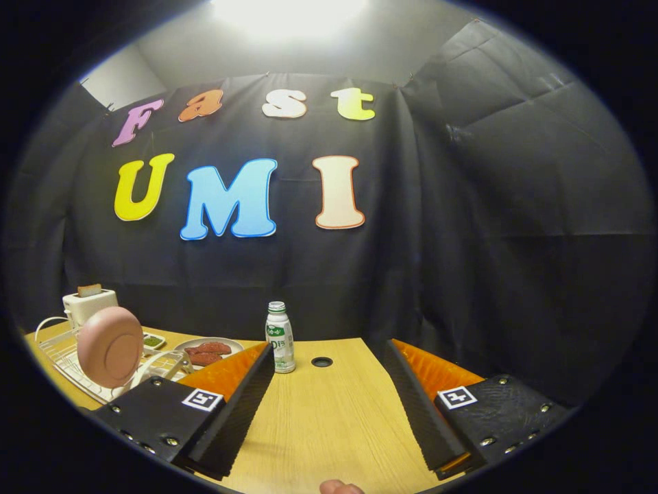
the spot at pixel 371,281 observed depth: 28.5 inches.
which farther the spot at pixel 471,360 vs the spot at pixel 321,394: The spot at pixel 471,360.
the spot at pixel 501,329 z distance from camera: 15.6 inches.
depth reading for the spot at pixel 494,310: 17.1 inches.
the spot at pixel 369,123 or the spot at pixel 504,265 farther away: The spot at pixel 369,123.
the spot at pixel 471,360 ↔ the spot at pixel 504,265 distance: 12.7 inches.
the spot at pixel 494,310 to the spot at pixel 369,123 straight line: 34.7 inches.
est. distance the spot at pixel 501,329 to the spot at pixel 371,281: 17.6 inches.
